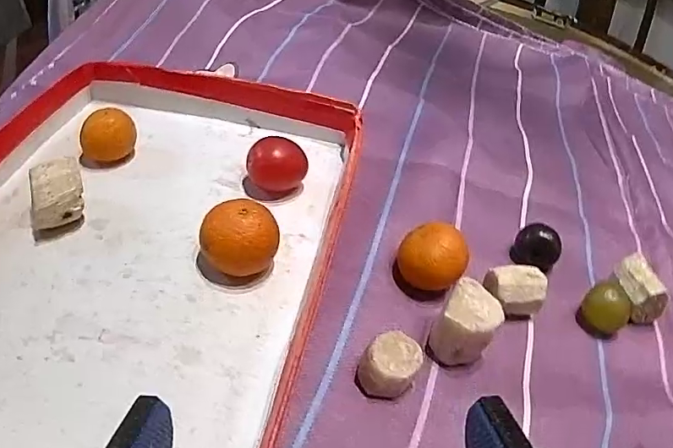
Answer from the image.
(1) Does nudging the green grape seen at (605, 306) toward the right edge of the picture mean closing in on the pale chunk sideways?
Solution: No.
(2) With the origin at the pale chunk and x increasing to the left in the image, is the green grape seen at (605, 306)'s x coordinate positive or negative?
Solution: Negative.
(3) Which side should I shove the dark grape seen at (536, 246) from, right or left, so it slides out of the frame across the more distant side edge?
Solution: Right.
